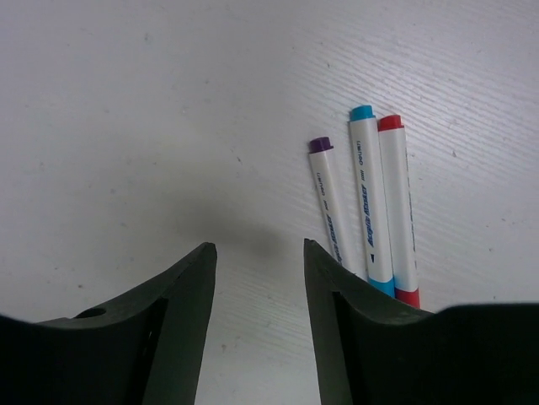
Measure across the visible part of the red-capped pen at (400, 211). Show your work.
True size: about 1.2 cm
Edges: (388, 213), (411, 211)
Size in the image = sqrt((411 - 388)^2 + (213 - 211)^2) = 23 px
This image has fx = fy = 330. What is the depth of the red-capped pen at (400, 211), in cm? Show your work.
Depth = focal length * true size / size in the image = 330 * 1.2 / 23 = 17.2 cm
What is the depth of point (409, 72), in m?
0.168
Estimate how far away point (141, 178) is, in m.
0.184
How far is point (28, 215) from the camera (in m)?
0.191
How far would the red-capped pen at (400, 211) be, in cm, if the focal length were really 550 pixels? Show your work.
Depth = focal length * true size / size in the image = 550 * 1.2 / 23 = 28.7 cm
